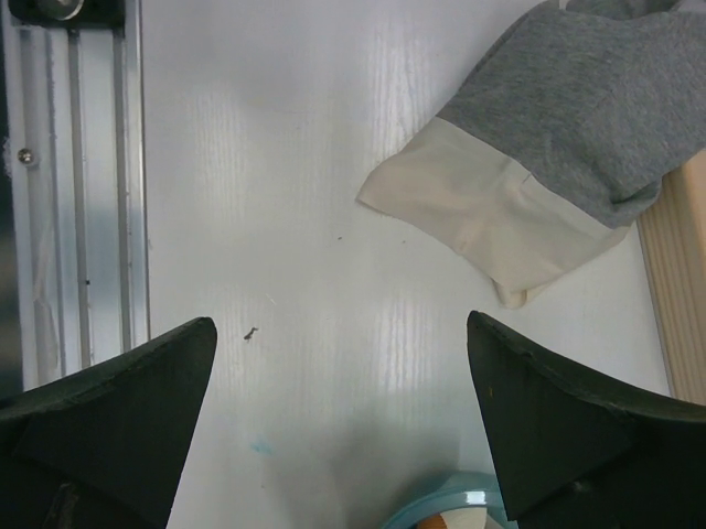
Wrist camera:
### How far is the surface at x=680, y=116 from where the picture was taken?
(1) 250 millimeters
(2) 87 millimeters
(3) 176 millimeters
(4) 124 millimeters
(1) 250 millimeters

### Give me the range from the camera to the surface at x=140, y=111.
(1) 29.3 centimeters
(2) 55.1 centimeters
(1) 29.3 centimeters

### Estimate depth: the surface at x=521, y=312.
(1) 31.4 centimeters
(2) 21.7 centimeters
(1) 31.4 centimeters

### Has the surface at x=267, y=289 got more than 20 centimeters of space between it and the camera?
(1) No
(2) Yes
(2) Yes

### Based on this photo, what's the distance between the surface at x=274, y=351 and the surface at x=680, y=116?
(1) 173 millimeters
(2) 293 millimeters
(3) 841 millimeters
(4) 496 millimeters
(2) 293 millimeters

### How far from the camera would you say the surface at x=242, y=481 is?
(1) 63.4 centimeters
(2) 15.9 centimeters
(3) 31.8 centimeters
(3) 31.8 centimeters

